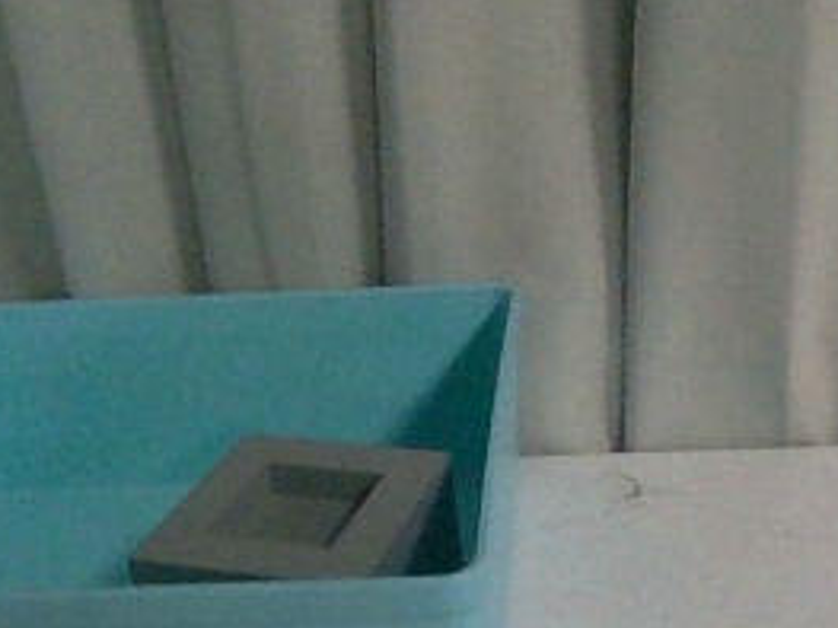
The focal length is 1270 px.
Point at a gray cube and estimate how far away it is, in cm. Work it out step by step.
Pixel: (288, 508)
Edge pixels: (172, 511), (439, 504)
Size in pixels = √((439 - 172)² + (511 - 504)²) = 267 px
Physical size ≈ 9.8 cm
Depth = focal length · physical size / size in pixels = 1270 · 9.8 / 267 = 46.6 cm
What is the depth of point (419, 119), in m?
0.554
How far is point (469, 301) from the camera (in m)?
0.587
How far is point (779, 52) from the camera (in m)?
0.530
